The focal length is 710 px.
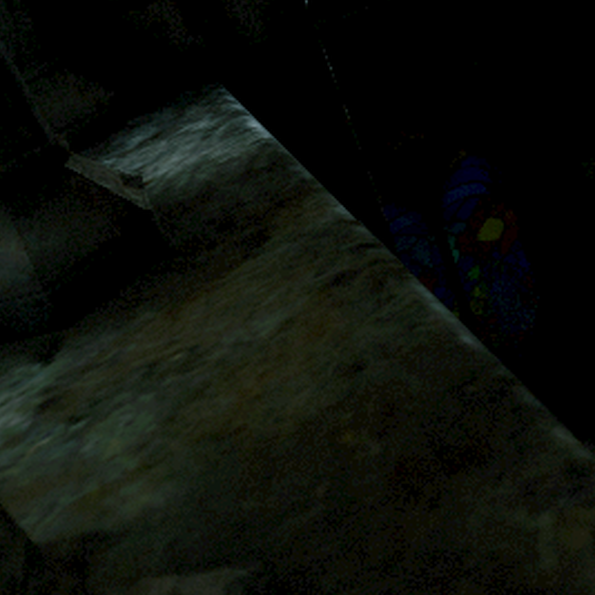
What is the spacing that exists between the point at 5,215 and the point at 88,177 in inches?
5.3

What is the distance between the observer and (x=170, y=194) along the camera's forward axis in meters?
1.55

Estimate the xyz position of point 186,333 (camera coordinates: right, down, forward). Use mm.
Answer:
(-148, 42, 1083)

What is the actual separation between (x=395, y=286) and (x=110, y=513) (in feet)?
1.36

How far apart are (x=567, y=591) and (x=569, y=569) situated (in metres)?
0.02

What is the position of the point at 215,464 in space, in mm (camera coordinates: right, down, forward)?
(-80, 172, 844)

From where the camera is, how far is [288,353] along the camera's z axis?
95 centimetres

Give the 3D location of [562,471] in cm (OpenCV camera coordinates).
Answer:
(24, 15, 65)

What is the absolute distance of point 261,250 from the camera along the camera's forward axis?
120 centimetres

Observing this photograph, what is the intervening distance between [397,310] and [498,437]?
260mm

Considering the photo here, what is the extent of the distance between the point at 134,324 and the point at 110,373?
11 centimetres

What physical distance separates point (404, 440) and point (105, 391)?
0.46m

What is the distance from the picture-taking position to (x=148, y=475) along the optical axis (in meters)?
0.87

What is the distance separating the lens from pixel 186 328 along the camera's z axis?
1.09 meters

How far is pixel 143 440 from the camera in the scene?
3.05 feet

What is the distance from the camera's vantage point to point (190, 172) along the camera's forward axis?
1612mm

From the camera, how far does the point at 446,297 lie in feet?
72.2

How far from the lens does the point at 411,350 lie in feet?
2.81
